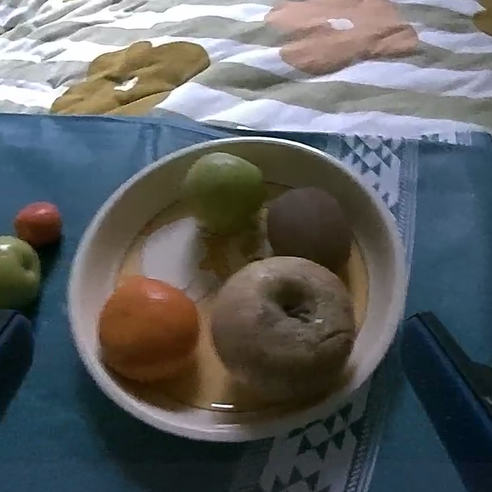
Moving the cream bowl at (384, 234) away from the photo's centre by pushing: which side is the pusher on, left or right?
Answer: left
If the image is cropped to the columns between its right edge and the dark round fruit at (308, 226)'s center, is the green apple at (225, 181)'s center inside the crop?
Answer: no
